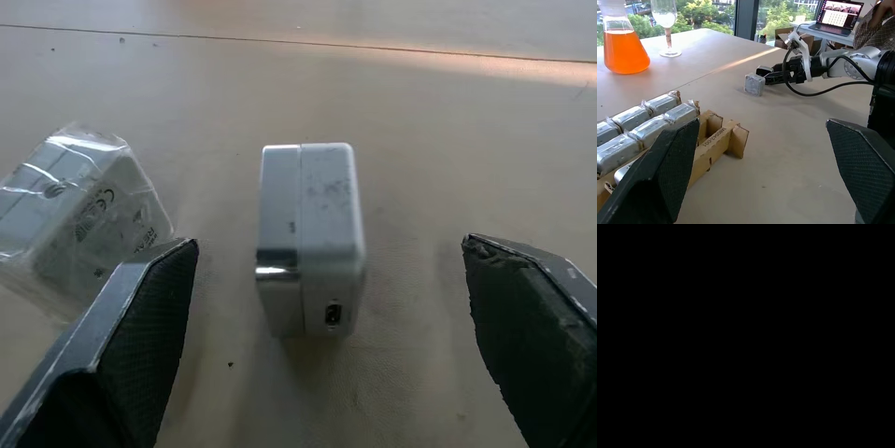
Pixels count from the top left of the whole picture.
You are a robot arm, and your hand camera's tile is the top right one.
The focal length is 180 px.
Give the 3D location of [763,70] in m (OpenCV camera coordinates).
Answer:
(0.037, -0.097, 0.427)

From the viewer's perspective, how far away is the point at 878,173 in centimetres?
6.2

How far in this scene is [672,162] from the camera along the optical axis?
2.67 inches

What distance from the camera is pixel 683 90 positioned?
0.385 metres

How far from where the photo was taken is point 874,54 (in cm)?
32.4

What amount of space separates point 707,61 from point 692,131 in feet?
1.531

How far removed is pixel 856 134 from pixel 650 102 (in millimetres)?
243

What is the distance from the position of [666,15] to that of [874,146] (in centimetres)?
55.6

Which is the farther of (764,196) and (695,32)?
(695,32)

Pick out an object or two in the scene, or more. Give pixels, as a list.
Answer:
- laptop (839,12)

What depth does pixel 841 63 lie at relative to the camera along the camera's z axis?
0.352 metres

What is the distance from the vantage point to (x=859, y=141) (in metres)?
0.072

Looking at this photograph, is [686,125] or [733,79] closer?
[686,125]

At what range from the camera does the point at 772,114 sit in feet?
1.147

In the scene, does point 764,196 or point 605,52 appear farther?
point 605,52

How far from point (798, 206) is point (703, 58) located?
1.537ft

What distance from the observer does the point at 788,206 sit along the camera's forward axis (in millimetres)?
204

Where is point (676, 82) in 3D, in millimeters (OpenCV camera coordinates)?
(-159, -66, 409)
